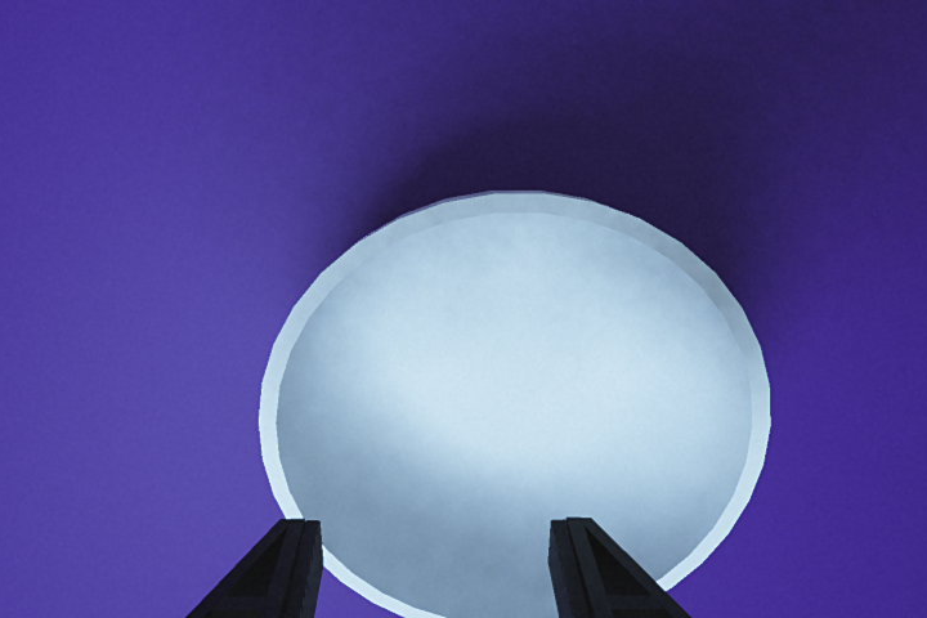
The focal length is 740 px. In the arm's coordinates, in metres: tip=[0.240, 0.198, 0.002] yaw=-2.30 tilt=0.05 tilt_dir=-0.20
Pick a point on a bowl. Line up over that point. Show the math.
Bowl: at (511, 402)
Where the gripper would land: (439, 394)
Gap right in the image ≈ 0.016 m
Gap up in the image ≈ -0.001 m
Image right, in the arm's axes = (cos(yaw), sin(yaw)) = (cos(-2.30), sin(-2.30)) = (-0.666, -0.746)
Image up, in the arm's axes = (-sin(yaw), cos(yaw)) = (0.746, -0.666)
Move = gap right × image right + gap up × image up = 0.016 × (-0.666, -0.746) + (-0.001) × (0.746, -0.666) = (-0.011, -0.011) m
Target = tip + move = (0.240, 0.198) + (-0.011, -0.011) = (0.229, 0.187) m
Length of the move = √((-0.011)² + (-0.011)²) = 0.016 m
Lined up to begin with (within 0.02 m)? 0.016 < 0.02, so yes
